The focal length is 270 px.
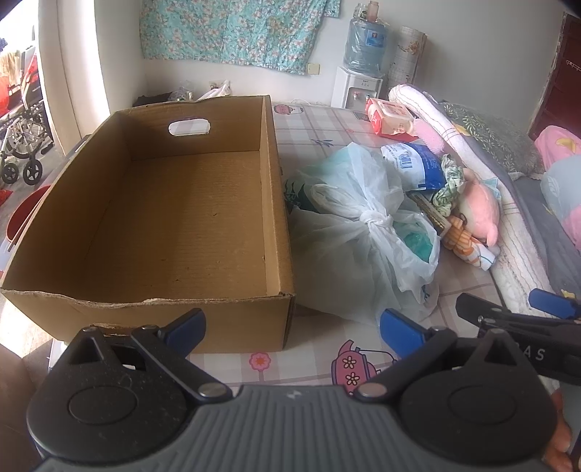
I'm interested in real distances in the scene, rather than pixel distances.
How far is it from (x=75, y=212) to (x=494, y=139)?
87.4 cm

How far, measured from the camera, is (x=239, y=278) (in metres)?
0.313

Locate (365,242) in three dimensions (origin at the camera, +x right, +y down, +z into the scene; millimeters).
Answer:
(72, -5, 264)

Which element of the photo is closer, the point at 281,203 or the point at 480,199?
the point at 281,203

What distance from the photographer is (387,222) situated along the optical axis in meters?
0.261

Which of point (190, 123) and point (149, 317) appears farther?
point (190, 123)

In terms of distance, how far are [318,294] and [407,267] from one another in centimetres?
9.4

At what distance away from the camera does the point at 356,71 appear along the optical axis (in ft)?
4.869

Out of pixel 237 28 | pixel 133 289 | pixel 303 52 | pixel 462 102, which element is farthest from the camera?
pixel 462 102

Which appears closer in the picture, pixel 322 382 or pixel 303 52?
pixel 322 382

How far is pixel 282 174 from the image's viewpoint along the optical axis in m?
0.451

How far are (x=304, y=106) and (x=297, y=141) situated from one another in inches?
8.35

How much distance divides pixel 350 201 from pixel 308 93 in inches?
74.17

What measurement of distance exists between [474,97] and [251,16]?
1.931 metres

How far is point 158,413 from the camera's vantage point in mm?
49

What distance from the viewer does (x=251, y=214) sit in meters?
0.380

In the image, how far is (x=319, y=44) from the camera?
59.27 inches

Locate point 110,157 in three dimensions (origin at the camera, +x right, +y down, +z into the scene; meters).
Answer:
(-0.313, -0.155, 0.368)

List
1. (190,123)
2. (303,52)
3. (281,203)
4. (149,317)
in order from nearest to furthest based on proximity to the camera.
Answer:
(149,317) → (281,203) → (190,123) → (303,52)

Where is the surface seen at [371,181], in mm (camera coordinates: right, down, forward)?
(86, -73, 284)

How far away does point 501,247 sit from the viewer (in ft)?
1.165

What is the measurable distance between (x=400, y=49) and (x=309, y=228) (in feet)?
6.230

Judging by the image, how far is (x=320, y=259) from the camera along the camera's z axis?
0.848 ft
